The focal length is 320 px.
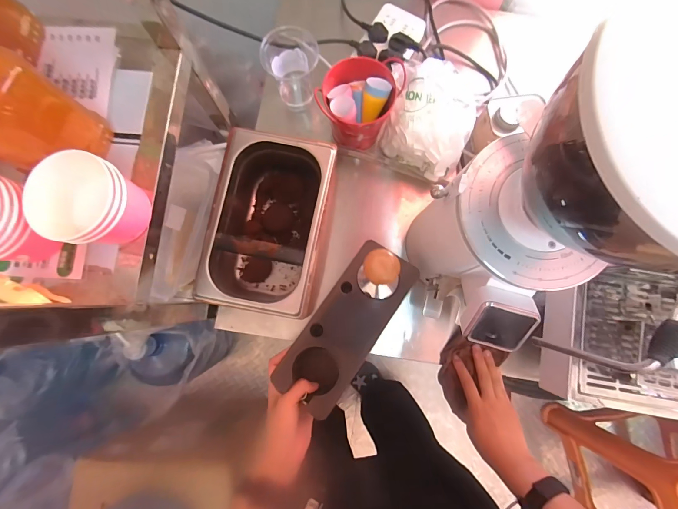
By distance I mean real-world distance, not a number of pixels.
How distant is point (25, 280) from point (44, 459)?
0.915 m

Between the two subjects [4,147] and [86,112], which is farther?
[86,112]

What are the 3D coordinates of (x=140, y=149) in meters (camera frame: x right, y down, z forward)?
(-0.226, -0.119, 0.370)

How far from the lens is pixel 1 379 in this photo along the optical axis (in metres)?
0.892

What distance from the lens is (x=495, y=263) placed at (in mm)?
323

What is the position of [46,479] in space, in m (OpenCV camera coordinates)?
(-0.788, 0.605, 0.875)

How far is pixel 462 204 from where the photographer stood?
330mm

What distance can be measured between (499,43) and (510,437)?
698 mm

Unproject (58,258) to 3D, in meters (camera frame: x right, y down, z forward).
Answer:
(-0.305, 0.004, 0.353)

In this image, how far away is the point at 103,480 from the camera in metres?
0.797

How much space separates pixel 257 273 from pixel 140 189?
243 millimetres

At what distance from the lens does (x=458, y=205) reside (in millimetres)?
333

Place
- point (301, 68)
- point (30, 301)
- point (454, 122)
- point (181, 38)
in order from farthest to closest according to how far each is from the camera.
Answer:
point (301, 68) > point (454, 122) > point (181, 38) > point (30, 301)

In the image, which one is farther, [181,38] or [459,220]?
[181,38]

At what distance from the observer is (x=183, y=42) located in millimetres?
389

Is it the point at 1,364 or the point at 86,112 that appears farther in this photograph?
the point at 1,364

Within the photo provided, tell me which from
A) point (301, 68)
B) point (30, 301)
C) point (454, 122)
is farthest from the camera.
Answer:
point (301, 68)

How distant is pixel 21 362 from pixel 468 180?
1.242 m

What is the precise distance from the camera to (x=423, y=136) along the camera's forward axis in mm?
515

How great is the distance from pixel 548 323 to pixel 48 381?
4.266ft

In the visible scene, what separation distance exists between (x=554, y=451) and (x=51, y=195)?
1598 mm

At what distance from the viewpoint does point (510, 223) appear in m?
0.324

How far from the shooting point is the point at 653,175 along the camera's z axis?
0.930 feet
